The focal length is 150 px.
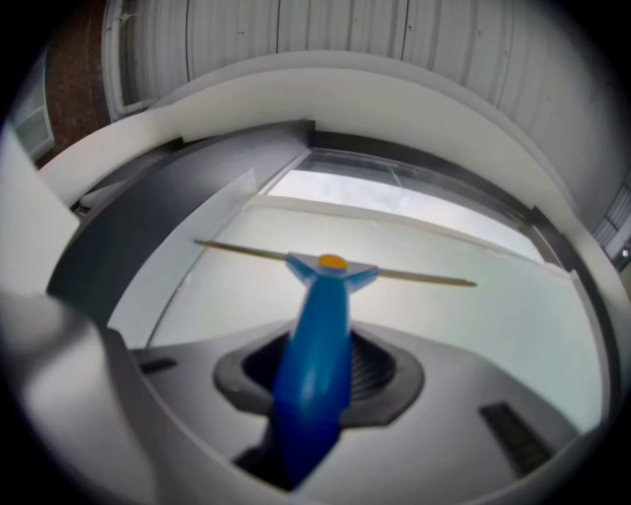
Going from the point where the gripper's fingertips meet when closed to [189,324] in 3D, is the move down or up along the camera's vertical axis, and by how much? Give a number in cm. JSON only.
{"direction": "down", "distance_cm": 2.3}

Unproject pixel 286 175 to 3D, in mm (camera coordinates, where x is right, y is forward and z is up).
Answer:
(-93, 401, 217)

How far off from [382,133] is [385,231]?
0.621 meters

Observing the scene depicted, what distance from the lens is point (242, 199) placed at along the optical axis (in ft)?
0.773

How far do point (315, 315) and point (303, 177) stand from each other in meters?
0.444

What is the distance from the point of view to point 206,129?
0.625m

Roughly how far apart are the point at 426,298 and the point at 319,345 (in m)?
0.149

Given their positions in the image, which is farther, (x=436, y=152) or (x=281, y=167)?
(x=436, y=152)

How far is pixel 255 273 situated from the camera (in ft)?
0.524

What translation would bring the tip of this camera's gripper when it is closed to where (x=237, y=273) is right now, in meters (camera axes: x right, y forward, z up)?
(-0.087, 0.051, 0.025)

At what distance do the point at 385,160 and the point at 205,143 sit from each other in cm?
67.2

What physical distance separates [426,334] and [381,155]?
2.308 feet

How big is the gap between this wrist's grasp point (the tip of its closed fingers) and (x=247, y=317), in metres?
0.065

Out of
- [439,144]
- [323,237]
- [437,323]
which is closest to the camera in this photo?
[437,323]

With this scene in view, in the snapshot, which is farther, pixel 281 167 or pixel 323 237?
pixel 281 167

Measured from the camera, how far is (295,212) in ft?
0.785

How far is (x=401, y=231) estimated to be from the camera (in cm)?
22.1

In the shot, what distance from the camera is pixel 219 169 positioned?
0.556 feet

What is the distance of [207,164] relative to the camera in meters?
0.147

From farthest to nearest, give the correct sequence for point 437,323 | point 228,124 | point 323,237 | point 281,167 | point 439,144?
point 228,124 > point 439,144 > point 281,167 > point 323,237 > point 437,323

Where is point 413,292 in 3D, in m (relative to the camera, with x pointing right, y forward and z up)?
(0.111, 0.151, -0.050)

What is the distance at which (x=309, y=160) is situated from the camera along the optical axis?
1.842 feet

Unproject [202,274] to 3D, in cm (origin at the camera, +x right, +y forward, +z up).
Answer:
(-14.1, 15.2, -3.1)

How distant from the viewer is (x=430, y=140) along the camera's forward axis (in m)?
0.494

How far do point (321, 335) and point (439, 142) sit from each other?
2.904ft

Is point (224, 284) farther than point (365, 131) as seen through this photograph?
No

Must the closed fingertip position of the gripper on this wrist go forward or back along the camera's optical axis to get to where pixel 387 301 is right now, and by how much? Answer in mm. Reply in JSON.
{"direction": "forward", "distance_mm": 38}
